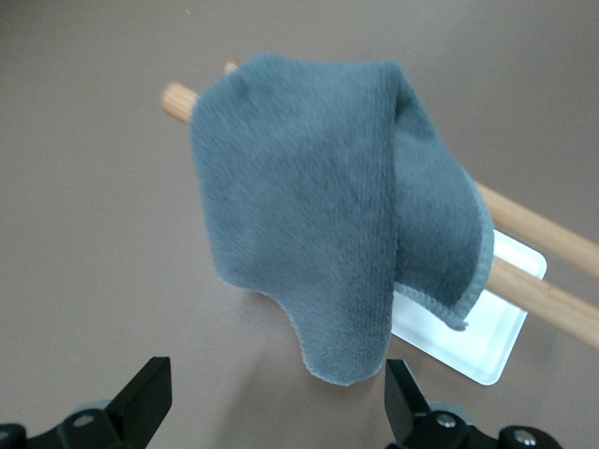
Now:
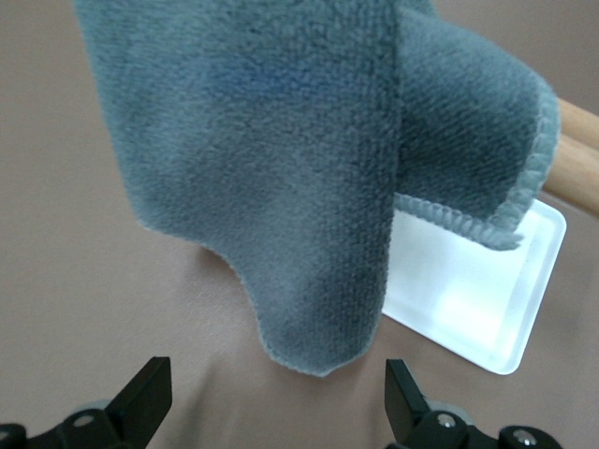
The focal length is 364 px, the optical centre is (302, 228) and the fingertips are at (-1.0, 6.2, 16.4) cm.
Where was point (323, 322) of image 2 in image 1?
[348, 357]
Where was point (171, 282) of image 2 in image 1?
[231, 307]
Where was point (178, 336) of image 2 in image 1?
[232, 347]
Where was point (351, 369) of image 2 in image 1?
[367, 381]
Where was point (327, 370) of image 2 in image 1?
[350, 383]
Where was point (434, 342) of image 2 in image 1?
[434, 358]
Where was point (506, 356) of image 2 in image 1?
[490, 371]
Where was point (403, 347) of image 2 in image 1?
[410, 360]
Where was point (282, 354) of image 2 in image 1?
[319, 372]
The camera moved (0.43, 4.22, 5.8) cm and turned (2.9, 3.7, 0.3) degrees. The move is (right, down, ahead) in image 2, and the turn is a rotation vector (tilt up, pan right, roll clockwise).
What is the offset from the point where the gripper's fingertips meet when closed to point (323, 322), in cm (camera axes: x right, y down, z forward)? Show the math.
Same point in image 1: (348, 357)
Lens distortion: small
Without the rotation = (348, 357) rotated by (-2.9, -3.7, -0.3) degrees = (326, 377)
Parallax in y = 377 - 322 = 55 px
Pixels from centre = 377 - 228 = 149 px
Depth = (focal length * move down - pixels from centre * move ahead) / parallax = (364 * 4.22 - 149 * 5.8) / 55 = (1536.08 - 864.2) / 55 = 671.88 / 55 = 12.2 cm
Right of the camera = (x - centre x) * depth / focal length = (323 - 302) * 12.2 / 364 = 0.7 cm
Down from the camera = (y - centre y) * depth / focal length = (322 - 228) * 12.2 / 364 = 3.2 cm
From the fingertips = (right, down, depth) - fingertips = (0.7, 3.2, 12.2) - (-1.0, 6.2, 16.4) = (1.7, -3.0, -4.2) cm
Is that point where the fingertips would close? no
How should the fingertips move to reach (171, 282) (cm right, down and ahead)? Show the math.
Same point in image 1: (231, 307)
Lens distortion: small
Without the rotation = (231, 307) rotated by (-2.9, -3.7, -0.3) degrees = (206, 328)
Parallax in y = 328 - 282 = 46 px
Pixels from centre = 328 - 228 = 100 px
Depth = (focal length * move down - pixels from centre * move ahead) / parallax = (364 * 4.22 - 100 * 5.8) / 46 = (1536.08 - 580) / 46 = 956.08 / 46 = 20.8 cm
Right of the camera = (x - centre x) * depth / focal length = (171 - 302) * 20.8 / 364 = -7.5 cm
Down from the camera = (y - centre y) * depth / focal length = (282 - 228) * 20.8 / 364 = 3.1 cm
From the fingertips = (right, down, depth) - fingertips = (-7.5, 3.1, 20.8) - (-1.0, 6.2, 16.4) = (-6.5, -3.1, 4.4) cm
Is that point where the fingertips would close? no
